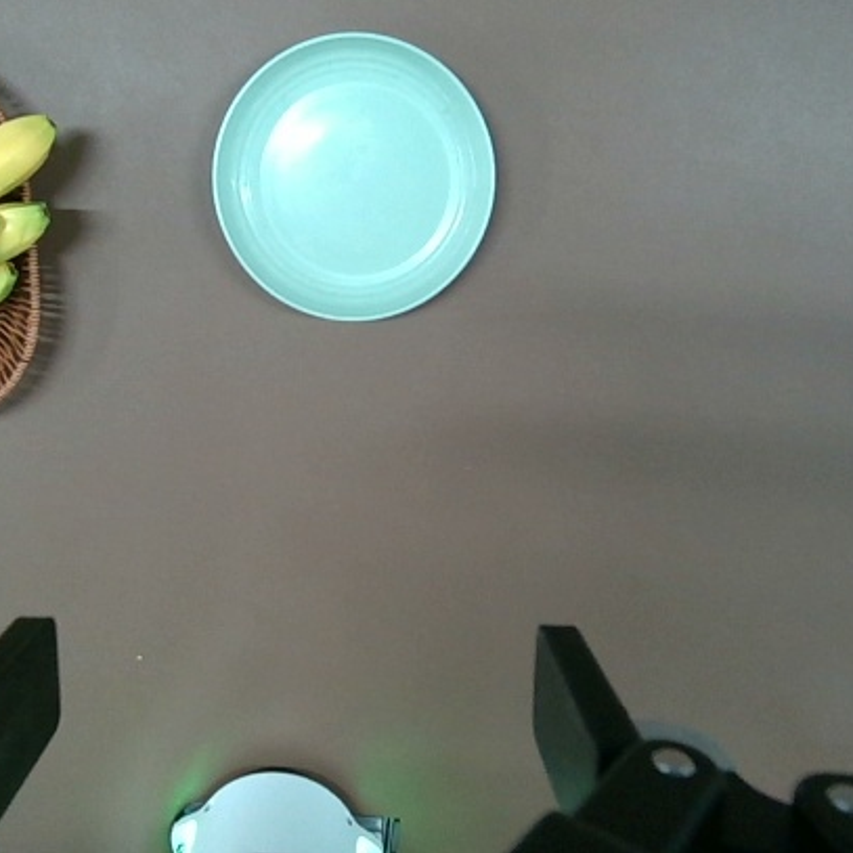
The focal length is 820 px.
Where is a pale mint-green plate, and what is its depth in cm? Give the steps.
Pixel: (353, 166)
Opposite edges: (353, 32), (353, 319)
Size in pixels = 319 - 32 = 287 px
Physical size ≈ 19.8 cm
Distance from the camera = focal length * physical size / size in pixels = 820 * 19.8 / 287 = 56.6 cm
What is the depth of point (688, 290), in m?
0.601
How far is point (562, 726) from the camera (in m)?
0.130
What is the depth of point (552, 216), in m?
0.593
